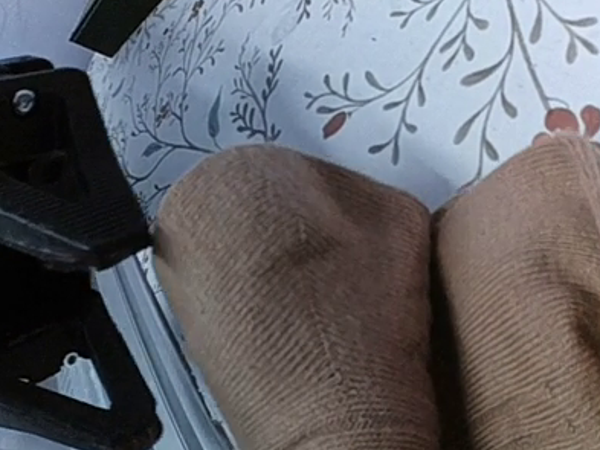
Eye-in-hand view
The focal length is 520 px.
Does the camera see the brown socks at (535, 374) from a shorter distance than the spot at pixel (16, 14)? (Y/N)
Y
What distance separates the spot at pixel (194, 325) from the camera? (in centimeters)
8.8
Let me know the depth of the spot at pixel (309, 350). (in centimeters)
7.5
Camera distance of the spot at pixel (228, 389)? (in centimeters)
8.1
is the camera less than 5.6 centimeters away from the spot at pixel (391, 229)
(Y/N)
N
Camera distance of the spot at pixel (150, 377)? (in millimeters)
211
